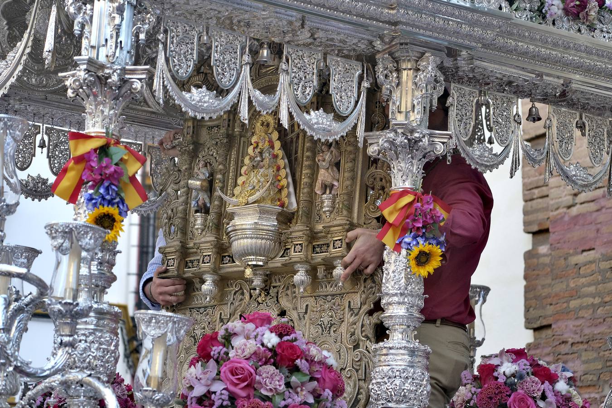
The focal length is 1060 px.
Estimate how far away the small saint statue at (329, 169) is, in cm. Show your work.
Edge pixels: (328, 144), (325, 193)
True size ≈ 27.5 cm
Size in pixels = sqrt((328 - 325)^2 + (193 - 144)^2) = 49 px
Depth = focal length * true size / size in pixels = 1060 * 27.5 / 49 = 594.9 cm
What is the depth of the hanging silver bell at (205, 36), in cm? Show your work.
Edge pixels: (204, 26), (202, 44)
True size ≈ 8.7 cm
Size in pixels = sqrt((204 - 202)^2 + (44 - 26)^2) = 18 px
Depth = focal length * true size / size in pixels = 1060 * 8.7 / 18 = 512.3 cm
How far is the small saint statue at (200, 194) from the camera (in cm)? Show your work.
Edge pixels: (201, 160), (200, 213)
True size ≈ 31.6 cm
Size in pixels = sqrt((201 - 200)^2 + (213 - 160)^2) = 53 px
Depth = focal length * true size / size in pixels = 1060 * 31.6 / 53 = 632.0 cm
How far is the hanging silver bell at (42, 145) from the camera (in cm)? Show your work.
Edge pixels: (42, 134), (41, 153)
True size ≈ 12.9 cm
Size in pixels = sqrt((42 - 41)^2 + (153 - 134)^2) = 19 px
Depth = focal length * true size / size in pixels = 1060 * 12.9 / 19 = 719.7 cm
